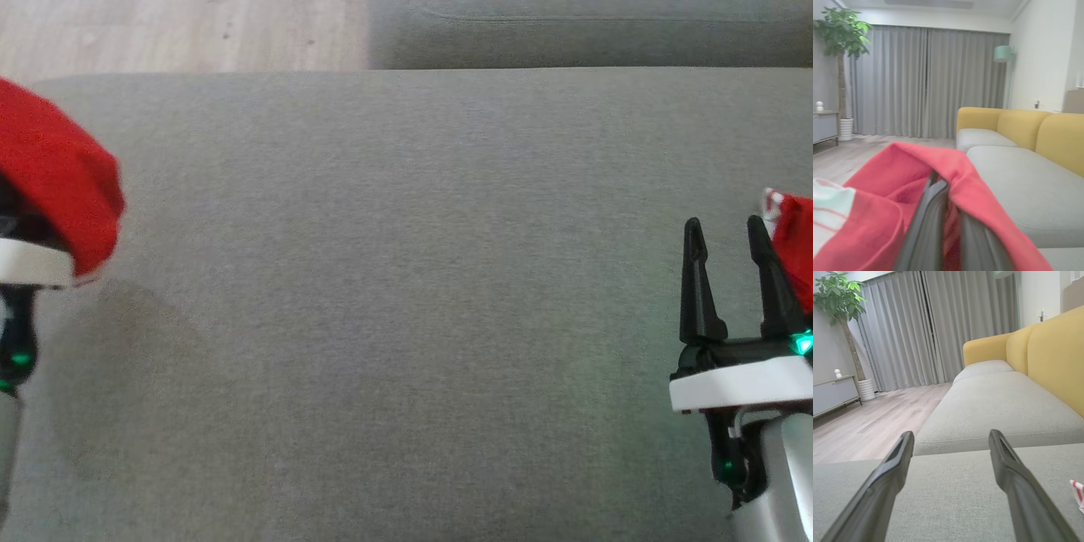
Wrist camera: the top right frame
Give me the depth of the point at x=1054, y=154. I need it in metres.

~1.310 m

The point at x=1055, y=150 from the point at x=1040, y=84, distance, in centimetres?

~119.6 cm

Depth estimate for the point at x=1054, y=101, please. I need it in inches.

~74.5 in

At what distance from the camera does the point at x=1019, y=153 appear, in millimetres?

~1317 mm

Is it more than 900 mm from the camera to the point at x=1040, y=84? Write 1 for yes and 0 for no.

1

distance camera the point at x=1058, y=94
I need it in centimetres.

~183.6 cm

